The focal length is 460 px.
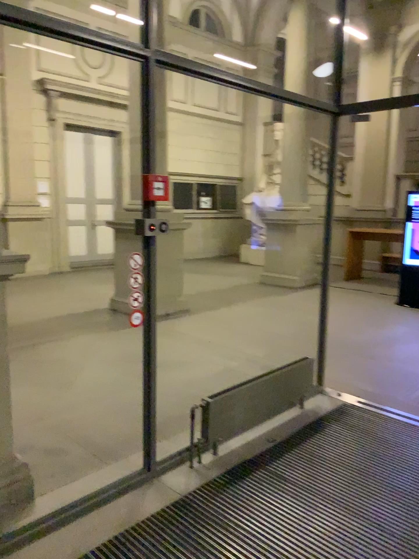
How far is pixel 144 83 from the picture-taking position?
2.39 meters

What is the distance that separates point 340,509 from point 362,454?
63cm

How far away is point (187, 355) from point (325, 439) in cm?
191

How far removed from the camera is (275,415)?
3439 millimetres

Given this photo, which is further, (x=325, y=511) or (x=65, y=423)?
(x=65, y=423)

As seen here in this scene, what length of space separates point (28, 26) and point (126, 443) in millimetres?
2425

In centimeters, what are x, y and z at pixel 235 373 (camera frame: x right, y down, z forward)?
(27, 98, 456)

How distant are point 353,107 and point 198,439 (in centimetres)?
271

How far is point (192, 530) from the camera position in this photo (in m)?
2.24

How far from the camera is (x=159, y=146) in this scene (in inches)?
98.1

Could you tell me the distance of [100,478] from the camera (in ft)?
8.57

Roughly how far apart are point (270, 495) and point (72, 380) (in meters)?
2.23

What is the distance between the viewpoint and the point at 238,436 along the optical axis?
310 centimetres

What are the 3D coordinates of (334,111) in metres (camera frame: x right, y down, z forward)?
(0.98, -1.26, 3.62)

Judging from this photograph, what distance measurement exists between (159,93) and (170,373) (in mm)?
2650

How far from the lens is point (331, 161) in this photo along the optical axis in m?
3.73

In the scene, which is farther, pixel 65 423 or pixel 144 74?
pixel 65 423

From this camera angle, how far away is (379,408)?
3682 mm

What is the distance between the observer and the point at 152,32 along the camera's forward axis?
2.37m

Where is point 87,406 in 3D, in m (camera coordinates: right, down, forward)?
(-0.94, 1.03, 3.59)
